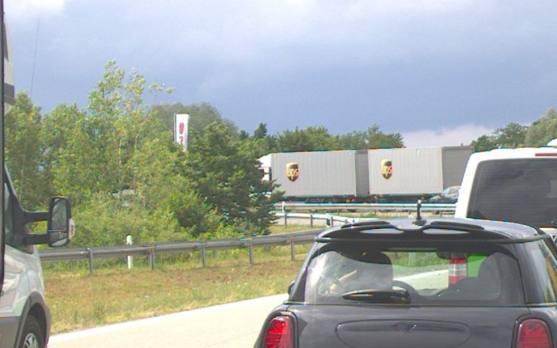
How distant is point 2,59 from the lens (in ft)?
49.7

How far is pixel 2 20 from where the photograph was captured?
15230 millimetres

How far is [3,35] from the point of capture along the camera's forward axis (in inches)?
599

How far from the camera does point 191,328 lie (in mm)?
26091

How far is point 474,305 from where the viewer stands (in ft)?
35.9

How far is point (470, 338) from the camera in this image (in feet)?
35.5

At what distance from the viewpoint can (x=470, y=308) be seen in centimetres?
1099

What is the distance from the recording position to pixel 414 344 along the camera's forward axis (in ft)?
36.0
